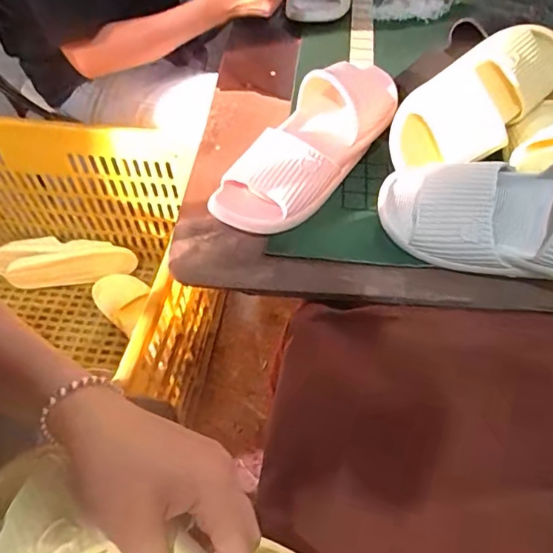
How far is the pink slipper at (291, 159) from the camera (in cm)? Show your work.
Edges: (375, 65), (238, 229)
Actual size across the view ≈ 26.4 cm
Size in pixels = sqrt((375 - 238)^2 + (229 - 65)^2) = 214 px
Focal length ≈ 510 px
Depth = focal length * actual size / size in pixels = 510 * 26.4 / 214 = 62.9 cm
